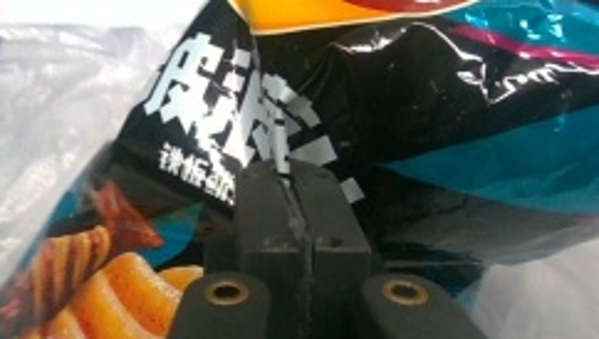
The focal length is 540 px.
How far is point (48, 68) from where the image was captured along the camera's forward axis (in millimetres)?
282

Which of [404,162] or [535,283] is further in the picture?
[535,283]

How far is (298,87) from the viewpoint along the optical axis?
0.12m

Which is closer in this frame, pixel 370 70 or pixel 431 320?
pixel 431 320

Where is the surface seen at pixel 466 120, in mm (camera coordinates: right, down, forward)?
(31, -9, 105)

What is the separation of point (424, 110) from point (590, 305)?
0.13 meters

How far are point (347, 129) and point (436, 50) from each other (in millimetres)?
23

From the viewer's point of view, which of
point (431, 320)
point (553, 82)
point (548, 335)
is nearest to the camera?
point (431, 320)

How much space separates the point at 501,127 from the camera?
104mm

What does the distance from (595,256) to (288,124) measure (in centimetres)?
14.2

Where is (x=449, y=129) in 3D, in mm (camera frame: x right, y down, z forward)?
(28, -8, 106)

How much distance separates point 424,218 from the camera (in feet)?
0.39

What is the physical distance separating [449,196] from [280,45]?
0.05m

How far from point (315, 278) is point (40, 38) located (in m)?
0.28

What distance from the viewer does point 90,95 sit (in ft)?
0.88

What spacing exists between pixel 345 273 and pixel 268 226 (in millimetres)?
14

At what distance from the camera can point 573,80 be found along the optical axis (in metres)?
0.10

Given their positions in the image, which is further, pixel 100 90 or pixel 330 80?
pixel 100 90

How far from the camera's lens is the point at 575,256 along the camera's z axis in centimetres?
20.5

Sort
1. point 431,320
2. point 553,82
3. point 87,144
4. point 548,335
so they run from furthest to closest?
point 87,144
point 548,335
point 553,82
point 431,320

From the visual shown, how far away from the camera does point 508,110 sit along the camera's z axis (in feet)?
0.34

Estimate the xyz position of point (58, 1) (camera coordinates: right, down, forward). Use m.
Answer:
(-0.151, -0.105, 0.320)

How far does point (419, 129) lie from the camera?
10.8 cm
